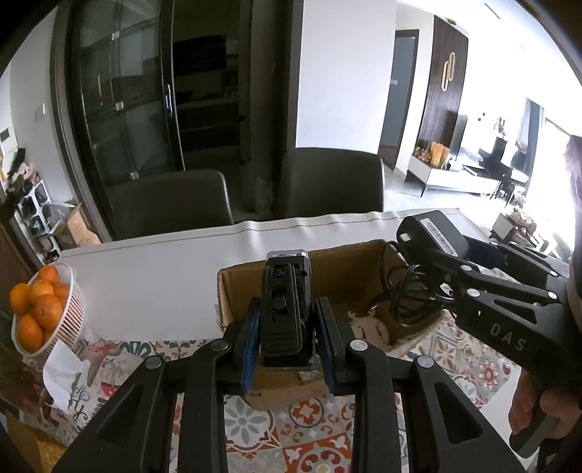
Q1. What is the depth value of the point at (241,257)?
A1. 18.8 inches

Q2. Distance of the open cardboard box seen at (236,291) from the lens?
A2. 11.0 inches

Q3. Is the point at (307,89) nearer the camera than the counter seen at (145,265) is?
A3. no

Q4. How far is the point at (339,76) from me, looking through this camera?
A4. 39.1 inches

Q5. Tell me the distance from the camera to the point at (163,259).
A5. 18.2 inches

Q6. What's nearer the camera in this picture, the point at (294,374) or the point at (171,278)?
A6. the point at (294,374)

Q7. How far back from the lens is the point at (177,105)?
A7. 88.8 inches

